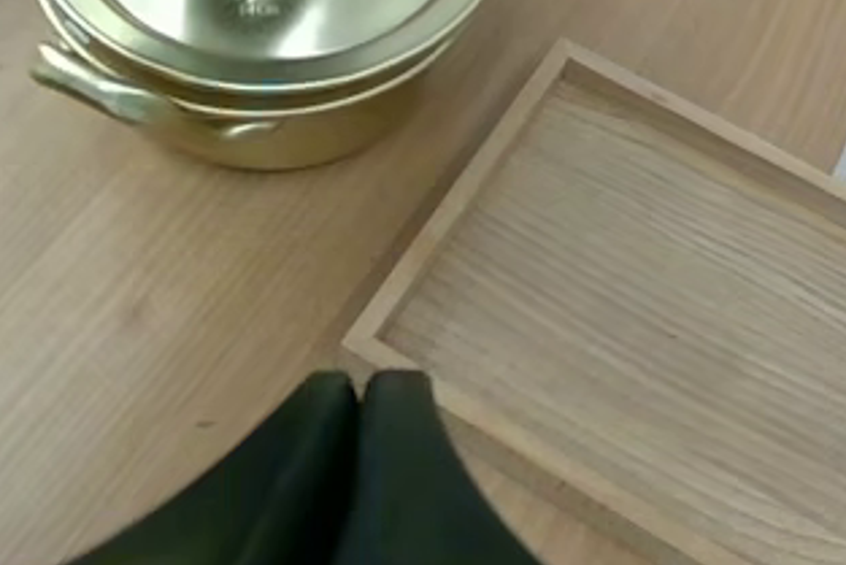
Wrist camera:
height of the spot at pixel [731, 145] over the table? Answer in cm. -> Its height is 2.1 cm.
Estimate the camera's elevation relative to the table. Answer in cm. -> The camera is at 35.2 cm.
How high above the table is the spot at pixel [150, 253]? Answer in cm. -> It's 0.0 cm up.
